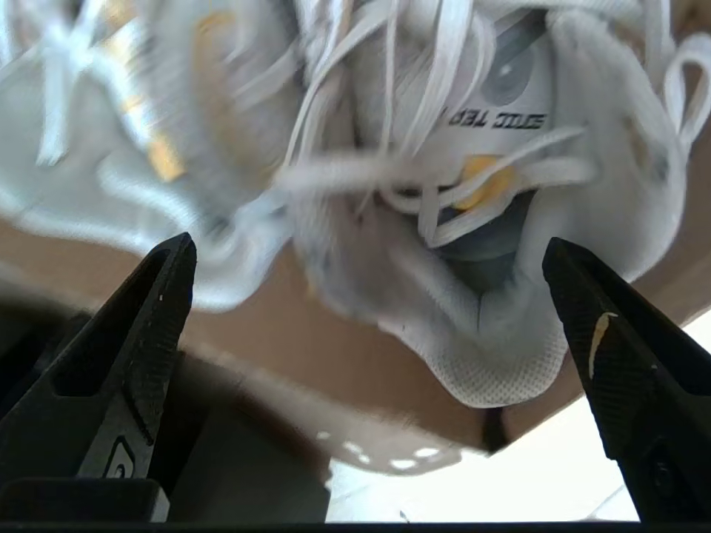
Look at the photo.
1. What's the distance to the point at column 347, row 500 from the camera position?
I'd estimate 58.8 cm.
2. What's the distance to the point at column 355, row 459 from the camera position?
I'd estimate 51.8 cm.
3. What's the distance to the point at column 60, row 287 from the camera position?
I'd estimate 19.9 cm.
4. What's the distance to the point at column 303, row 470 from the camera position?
I'd estimate 50.1 cm.
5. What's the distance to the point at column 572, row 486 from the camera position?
I'd estimate 45.1 cm.
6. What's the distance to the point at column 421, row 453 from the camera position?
I'd estimate 47.3 cm.
